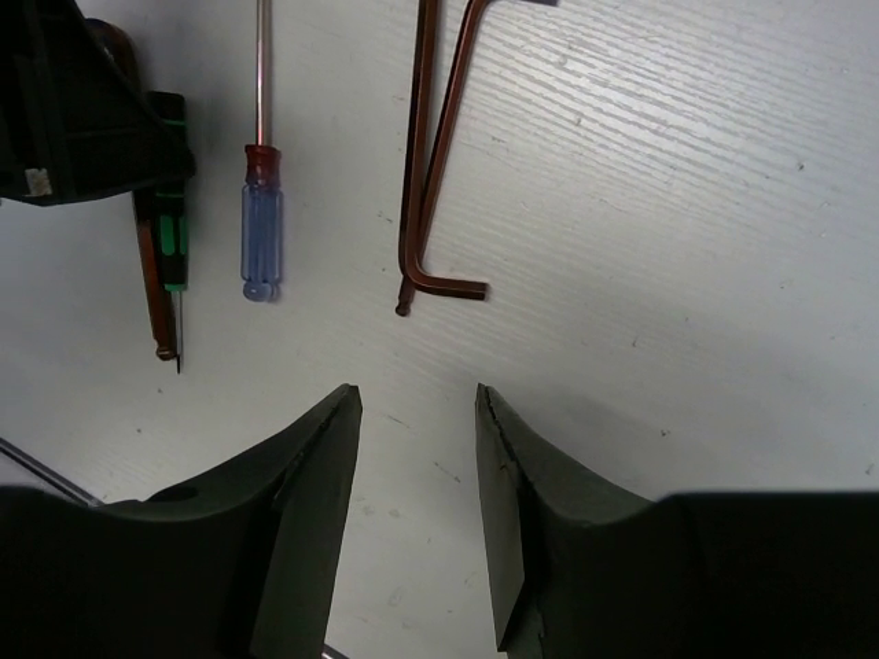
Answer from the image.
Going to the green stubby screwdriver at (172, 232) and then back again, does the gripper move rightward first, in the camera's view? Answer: no
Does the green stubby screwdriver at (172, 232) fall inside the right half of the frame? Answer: no
